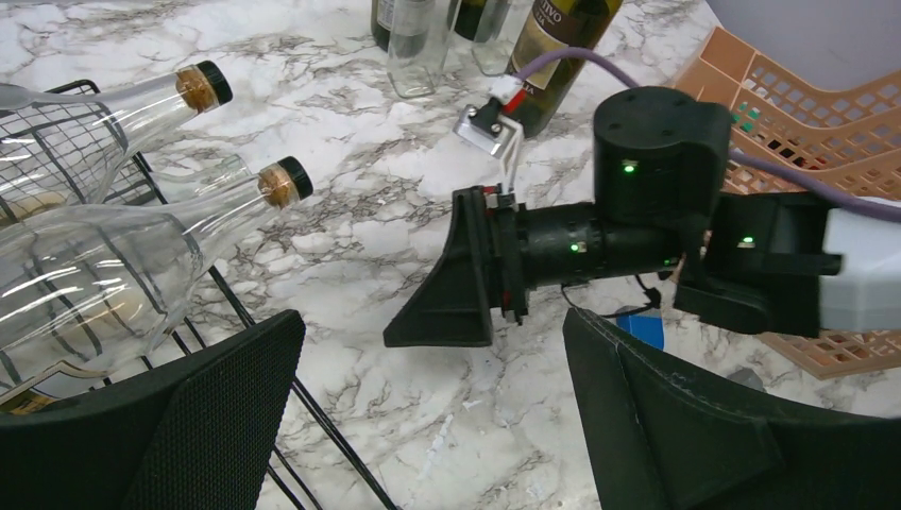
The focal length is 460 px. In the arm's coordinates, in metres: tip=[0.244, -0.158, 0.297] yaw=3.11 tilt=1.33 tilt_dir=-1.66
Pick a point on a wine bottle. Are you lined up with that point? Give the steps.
Wine bottle: pixel (73, 137)
Spot straight below the gripper: (368, 420)
Error right in the picture ~ -0.214 m
Error up in the picture ~ 0.155 m
Picture right, in the arm's axes = (cos(yaw), sin(yaw)) = (cos(3.11), sin(3.11)) = (-1.000, 0.032)
Picture up, in the arm's axes = (-sin(yaw), cos(yaw)) = (-0.032, -1.000)
Move = error right * picture right + error up * picture up = -0.214 * (-1.000, 0.032) + 0.155 * (-0.032, -1.000) = (0.209, -0.162) m
Goal = tip + move = (0.244, -0.158) + (0.209, -0.162) = (0.453, -0.320) m
Distance to move = sqrt(0.209**2 + (-0.162)**2) = 0.264 m
Lined up (within 0.02 m)? 0.264 >= 0.02, so no
